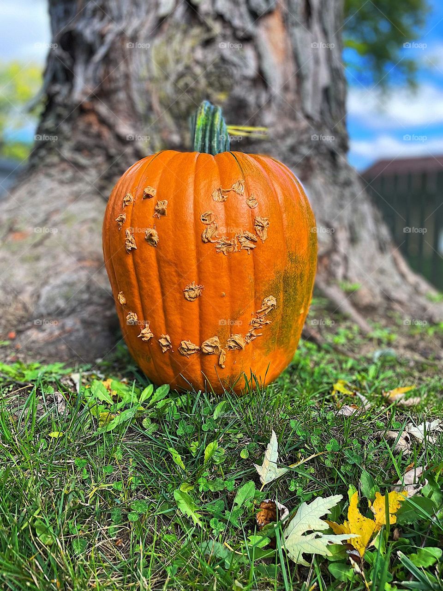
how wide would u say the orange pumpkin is I'd say 0.241 meters.
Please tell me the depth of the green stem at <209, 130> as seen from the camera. Maybe 0.745 meters.
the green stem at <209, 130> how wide 0.045 meters or so.
